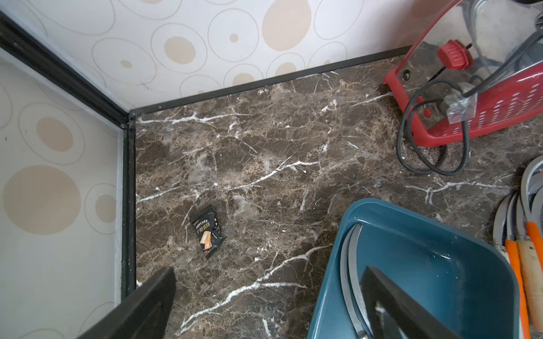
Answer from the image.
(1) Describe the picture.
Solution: A brown marbled countertop holds a blue-teal bin with pale-rimmed items inside, a small dark packet, a red container with a clear cover and a grey cable, and some orange-handled items at the right.
(2) Which one is more distant from the lens: the snack packet @ (207, 232) or point (104, 108)?
Solution: point (104, 108)
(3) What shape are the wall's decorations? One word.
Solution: Circles
(4) Q: distance between the teal storage tray @ (426, 255) and the snack packet @ (207, 232) in mm?
Solution: 396 millimetres
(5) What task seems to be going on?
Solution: The gripper seems to be picking up or placing flat, pale-rimmed items at a container on the counter.
(6) Please determine whether point (146, 294) is closer to the camera than the teal storage tray @ (426, 255). (Y/N)
Solution: Y
